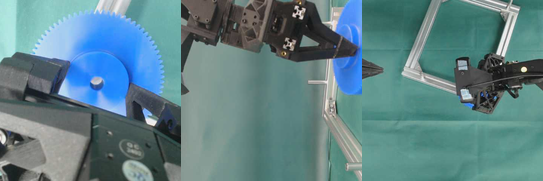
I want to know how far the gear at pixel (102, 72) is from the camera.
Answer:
17.4 cm
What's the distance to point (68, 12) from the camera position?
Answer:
30.2 cm
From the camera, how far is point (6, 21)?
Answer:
30.4 cm
